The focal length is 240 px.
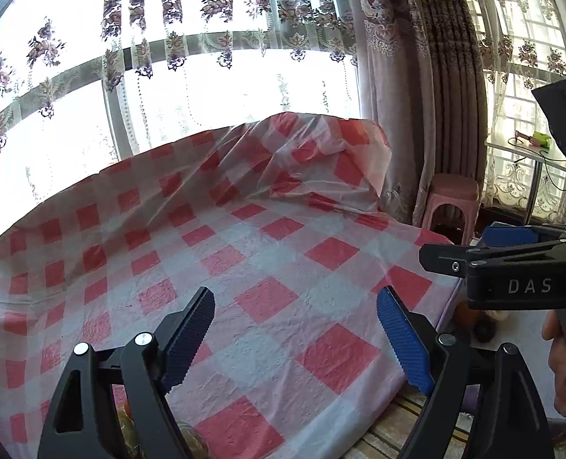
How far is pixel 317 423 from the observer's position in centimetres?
13.9

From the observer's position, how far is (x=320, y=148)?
393 mm

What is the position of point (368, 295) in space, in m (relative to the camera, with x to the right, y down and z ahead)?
(0.092, 0.072, 0.246)

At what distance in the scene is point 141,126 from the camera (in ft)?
1.768

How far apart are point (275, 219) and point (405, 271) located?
0.811 feet

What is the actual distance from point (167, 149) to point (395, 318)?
0.606 m

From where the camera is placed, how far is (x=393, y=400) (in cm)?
15.6

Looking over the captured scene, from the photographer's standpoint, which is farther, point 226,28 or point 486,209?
point 486,209

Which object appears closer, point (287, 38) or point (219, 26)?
point (219, 26)

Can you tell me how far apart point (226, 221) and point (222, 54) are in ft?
1.740

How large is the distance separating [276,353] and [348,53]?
3.890 feet

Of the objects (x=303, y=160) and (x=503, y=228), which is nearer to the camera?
(x=503, y=228)

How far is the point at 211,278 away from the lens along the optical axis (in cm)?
31.6

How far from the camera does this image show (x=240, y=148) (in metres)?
0.526

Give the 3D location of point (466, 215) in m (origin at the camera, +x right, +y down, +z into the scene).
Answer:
(0.883, -0.066, 0.923)

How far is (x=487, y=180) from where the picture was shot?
1.216 meters

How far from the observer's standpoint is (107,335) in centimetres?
23.5

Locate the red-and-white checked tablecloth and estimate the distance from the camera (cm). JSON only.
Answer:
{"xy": [255, 250], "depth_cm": 35.9}
